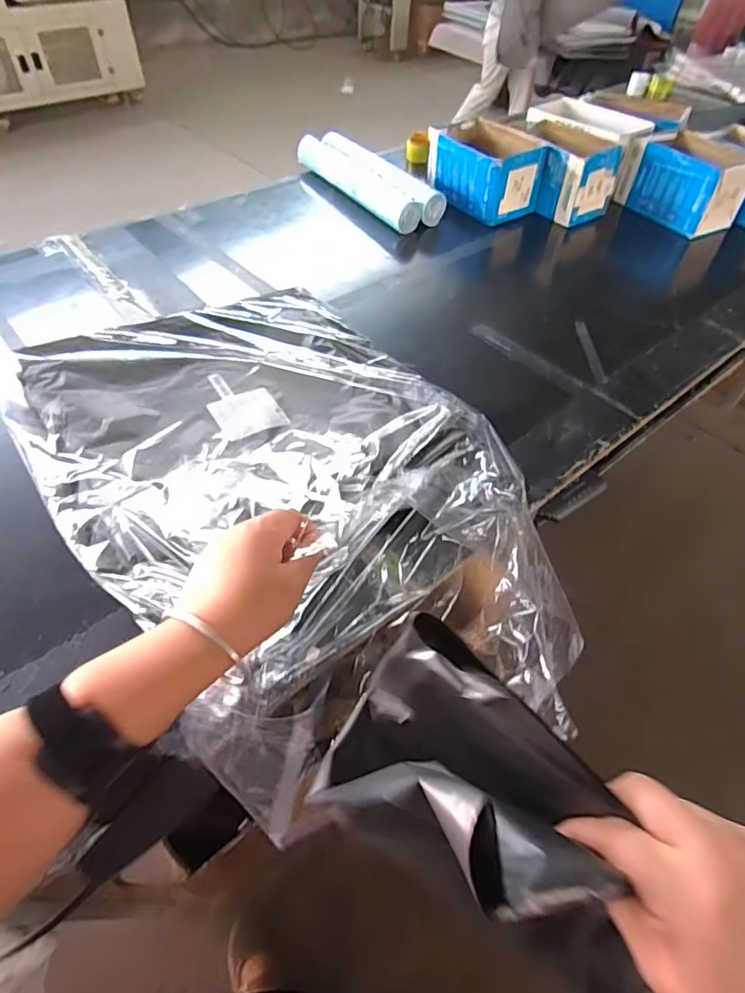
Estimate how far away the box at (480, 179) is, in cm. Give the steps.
Endpoints: (427, 169), (543, 169)
Real size ≈ 31.5 cm
Size in pixels = 543 - 427 = 116 px
Focal length ≈ 540 px
Distance from the camera = focal length * real size / size in pixels = 540 * 31.5 / 116 = 146.6 cm
